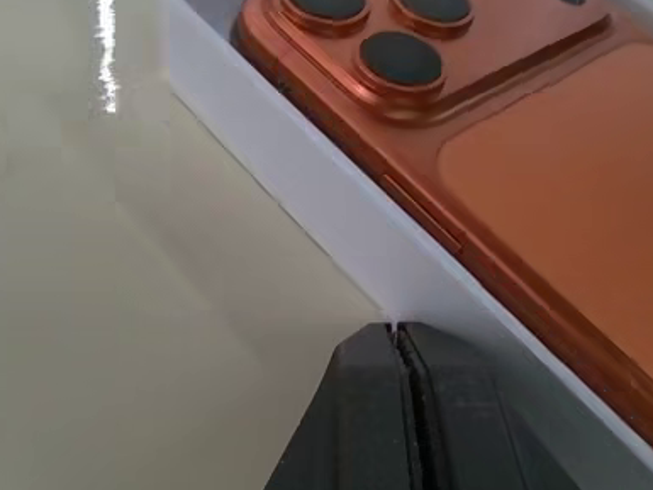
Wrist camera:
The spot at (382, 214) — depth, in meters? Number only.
0.10
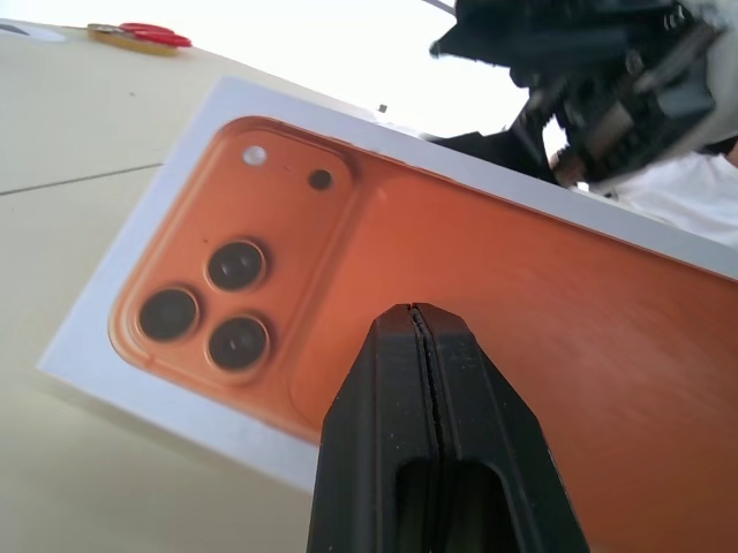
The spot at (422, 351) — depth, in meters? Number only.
0.07
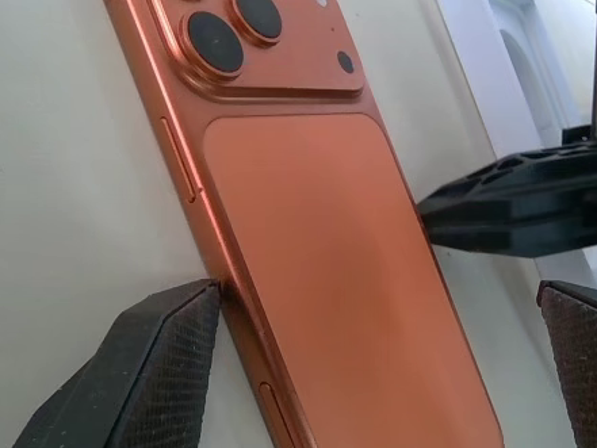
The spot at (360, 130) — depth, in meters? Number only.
0.15
